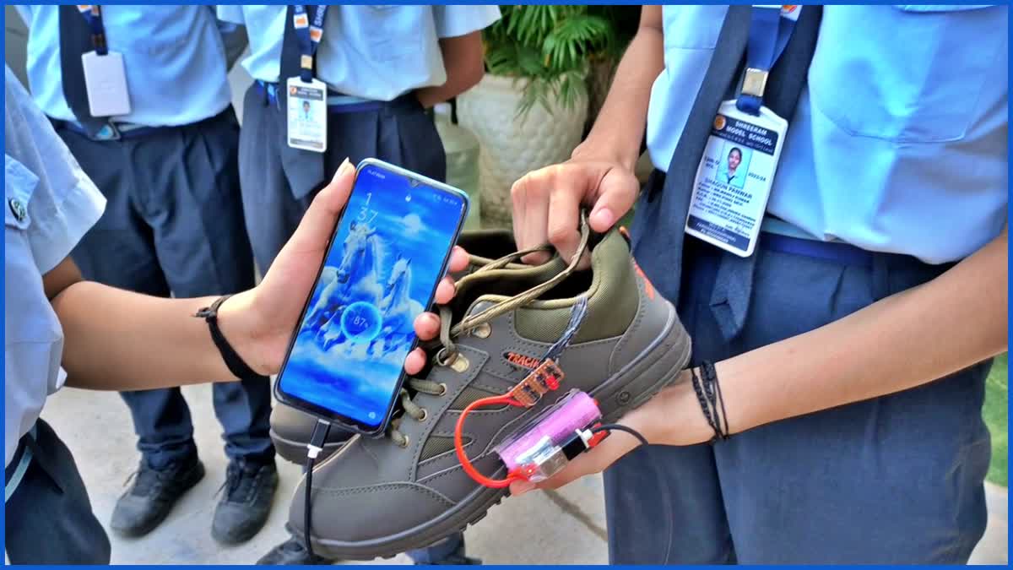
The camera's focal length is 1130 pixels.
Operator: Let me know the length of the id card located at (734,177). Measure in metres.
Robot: 0.093
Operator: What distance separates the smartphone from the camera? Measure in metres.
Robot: 0.750
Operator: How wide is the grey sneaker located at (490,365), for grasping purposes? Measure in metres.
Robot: 0.092
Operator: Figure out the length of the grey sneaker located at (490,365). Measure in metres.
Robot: 0.276
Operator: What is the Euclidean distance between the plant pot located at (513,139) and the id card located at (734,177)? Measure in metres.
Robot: 1.399
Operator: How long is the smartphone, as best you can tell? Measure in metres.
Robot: 0.174
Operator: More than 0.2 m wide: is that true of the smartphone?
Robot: no
